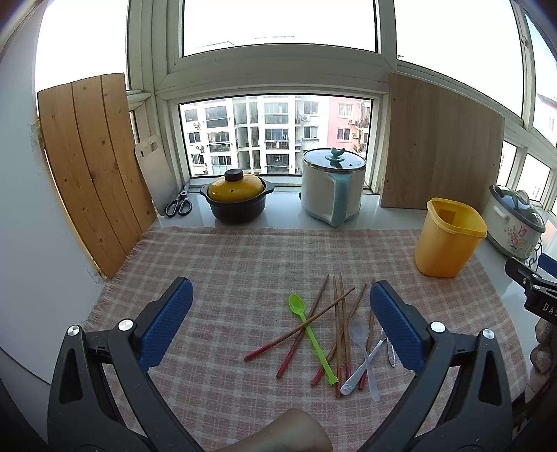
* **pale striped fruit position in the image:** not found
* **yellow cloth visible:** no
